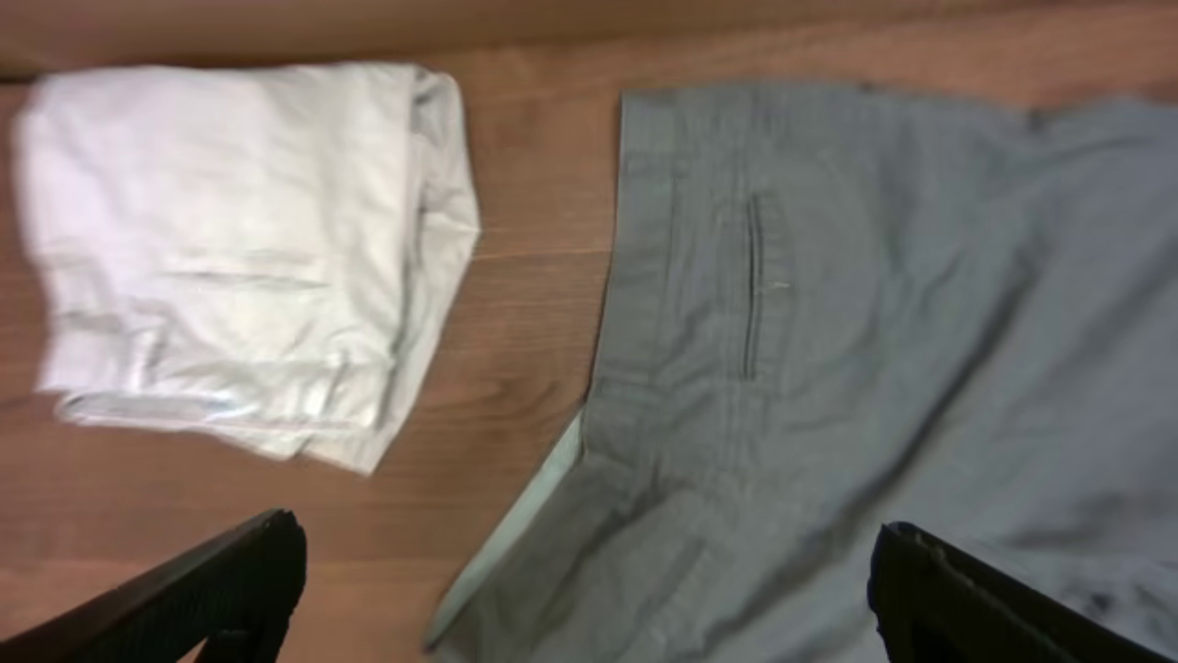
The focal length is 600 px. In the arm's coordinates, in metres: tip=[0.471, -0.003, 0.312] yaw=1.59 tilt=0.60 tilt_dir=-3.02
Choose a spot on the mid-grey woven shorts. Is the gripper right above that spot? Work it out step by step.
Mid-grey woven shorts: at (889, 343)
Where the gripper would land: (619, 450)
Offset right in the image ≈ 0.181 m
Offset up in the image ≈ 0.073 m
Image right, in the arm's axes = (cos(yaw), sin(yaw)) = (cos(1.59), sin(1.59)) = (-0.019, 1.000)
Image up, in the arm's axes = (-sin(yaw), cos(yaw)) = (-1.000, -0.019)
Move = offset right * image right + offset up * image up = 0.181 * (-0.019, 1.000) + 0.073 * (-1.000, -0.019) = (-0.076, 0.180) m
Goal = tip + move = (0.471, -0.003) + (-0.076, 0.180) = (0.395, 0.177) m
Length of the move = sqrt((-0.076)^2 + 0.180^2) = 0.195 m
Lined up (within 0.02 m)? 0.195 >= 0.02, so no
